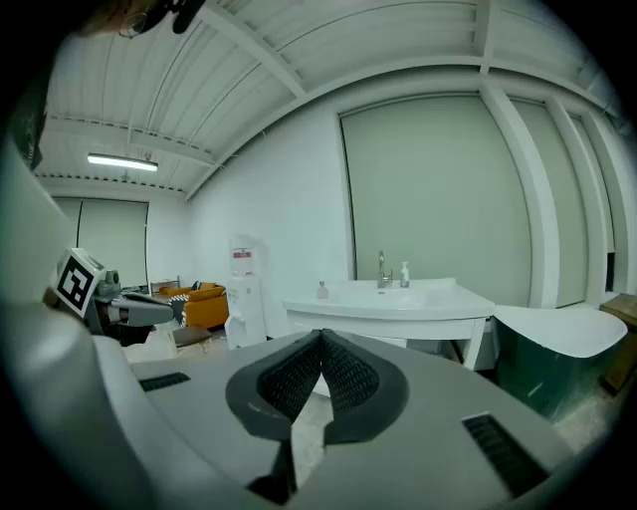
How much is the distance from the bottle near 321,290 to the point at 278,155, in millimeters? Around 1627mm, point to point.
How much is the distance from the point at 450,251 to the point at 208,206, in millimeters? Around 3698mm, point to point.
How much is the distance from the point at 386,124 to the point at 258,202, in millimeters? Around 1666mm, point to point.
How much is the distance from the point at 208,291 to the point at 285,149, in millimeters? Around 2107mm, point to point.
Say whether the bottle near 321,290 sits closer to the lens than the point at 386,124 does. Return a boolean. True
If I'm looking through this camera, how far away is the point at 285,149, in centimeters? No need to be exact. It's roughly 152cm from the lens.
